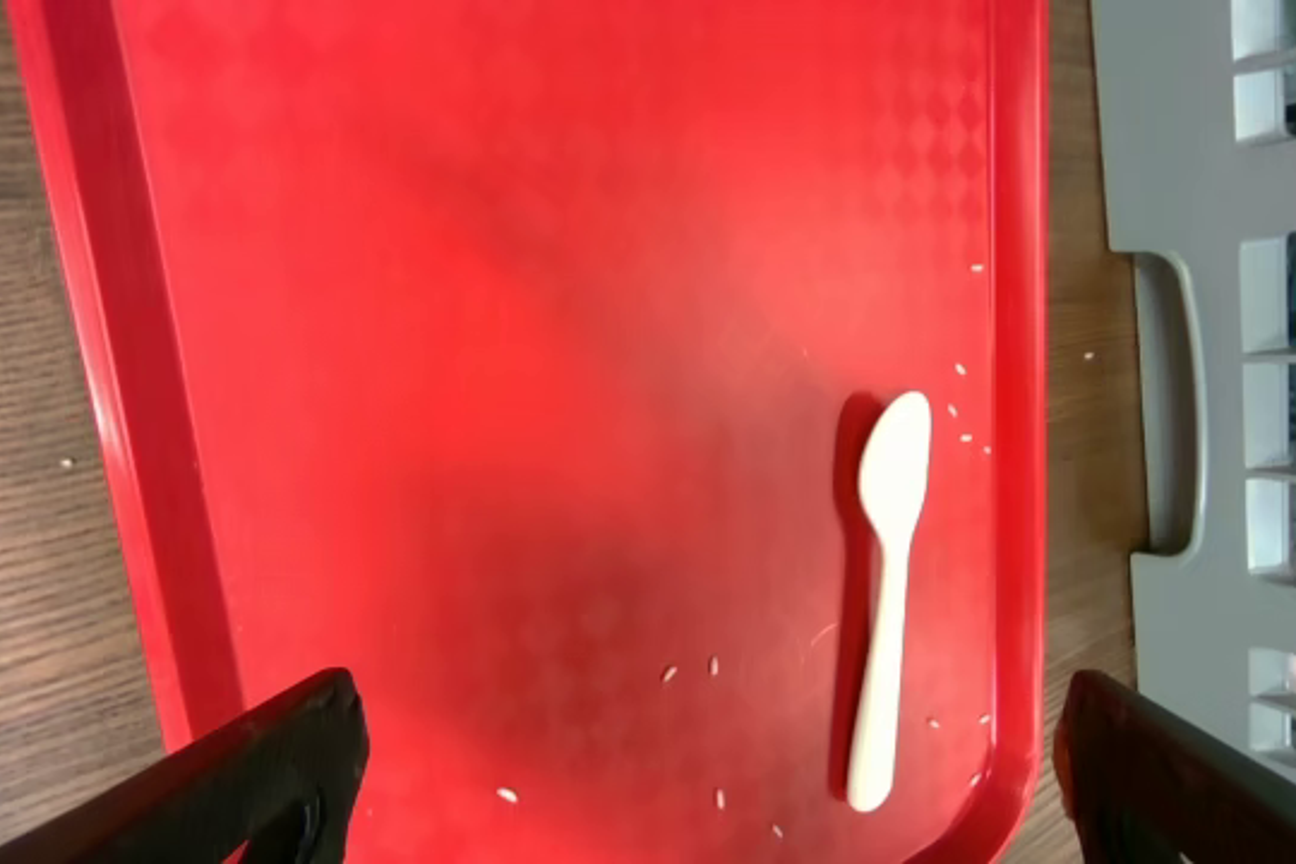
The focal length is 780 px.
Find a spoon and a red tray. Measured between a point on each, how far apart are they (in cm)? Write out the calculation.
Spoon: pixel (896, 459), depth ≈ 27.5 cm
Red tray: pixel (522, 262), depth ≈ 20.6 cm
Difference in the image plane ≈ 12.7 cm
Depth difference = 27.5 − 20.6 = 6.9 cm
Straight-line distance = √(difference in the image plane² + depth difference²) = √(12.7² + 6.9²) = 14.5 cm
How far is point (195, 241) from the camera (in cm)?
16.7
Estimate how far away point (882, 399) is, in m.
0.282
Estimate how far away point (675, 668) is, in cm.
24.6
